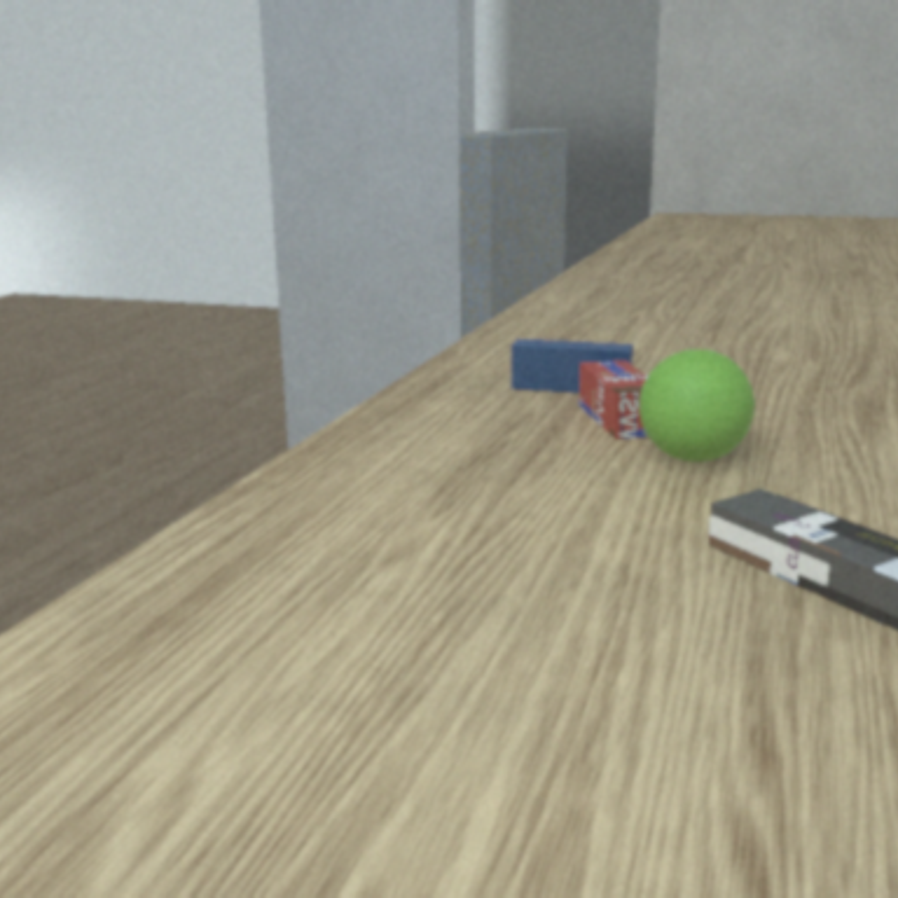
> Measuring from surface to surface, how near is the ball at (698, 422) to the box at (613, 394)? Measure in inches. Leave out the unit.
0.4
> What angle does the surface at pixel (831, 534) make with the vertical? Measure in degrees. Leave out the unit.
89
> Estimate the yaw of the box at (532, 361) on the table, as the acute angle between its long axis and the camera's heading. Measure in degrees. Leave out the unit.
74
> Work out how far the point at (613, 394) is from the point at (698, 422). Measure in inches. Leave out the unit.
2.8
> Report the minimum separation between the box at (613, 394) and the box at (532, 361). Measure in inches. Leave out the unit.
0.7
